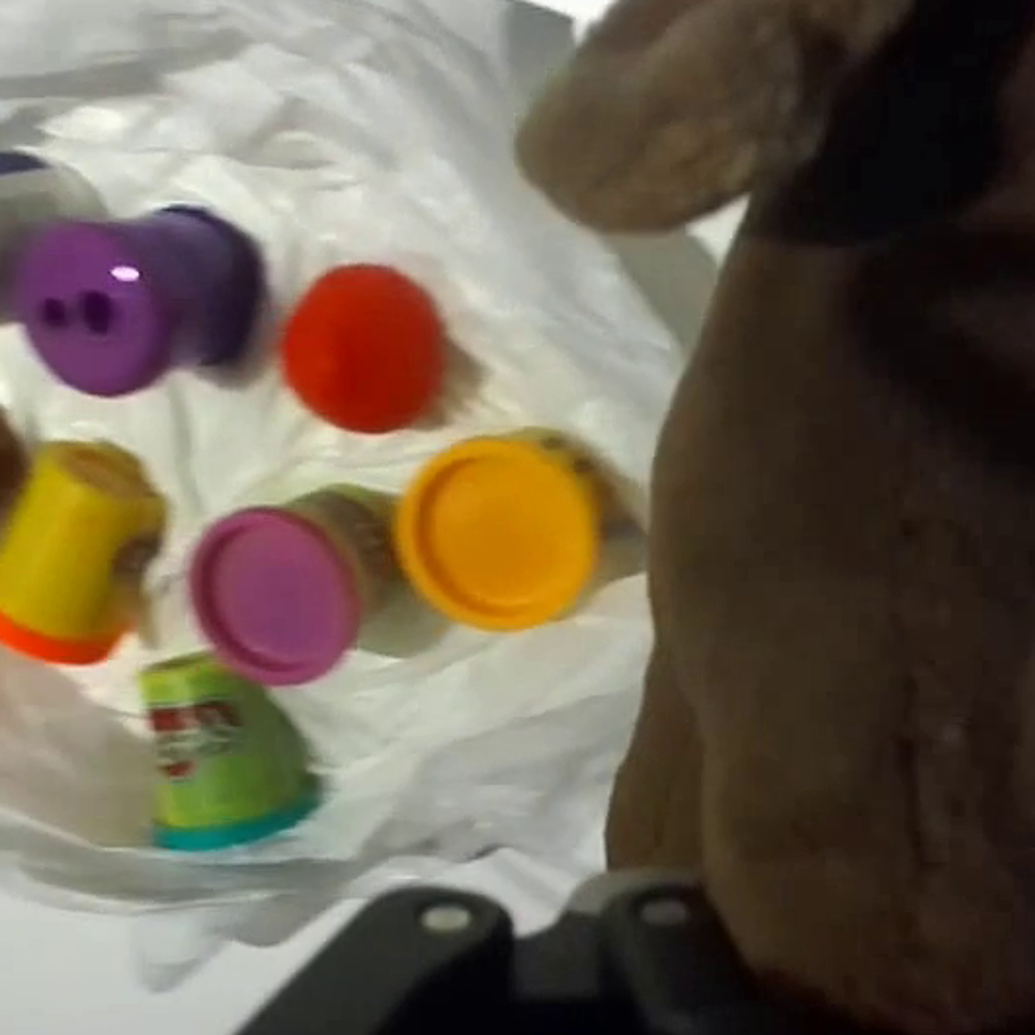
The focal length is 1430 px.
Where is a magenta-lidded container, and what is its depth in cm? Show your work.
Position in the image: (293, 579)
Opposite edges: (281, 505), (325, 673)
Size in pixels = √((325 - 281)² + (673 - 505)²) = 174 px
Physical size ≈ 4.9 cm
Distance = focal length × physical size / size in pixels = 1430 × 4.9 / 174 = 40.3 cm
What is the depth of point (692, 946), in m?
0.121
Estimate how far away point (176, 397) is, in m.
0.433
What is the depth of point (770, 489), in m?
0.115
